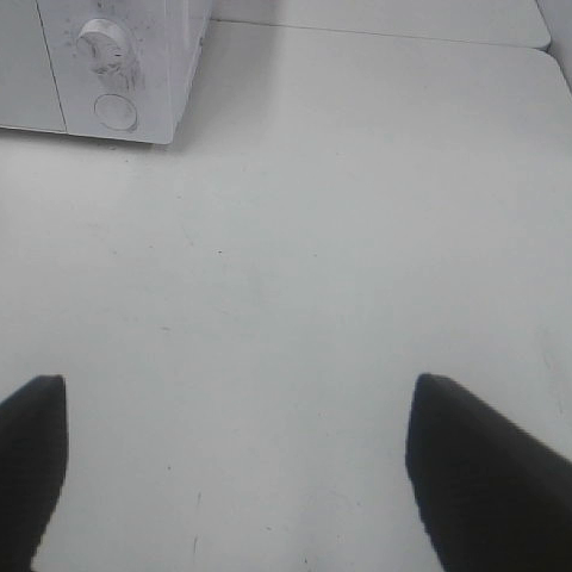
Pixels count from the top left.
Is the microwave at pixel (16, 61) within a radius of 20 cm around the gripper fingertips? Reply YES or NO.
NO

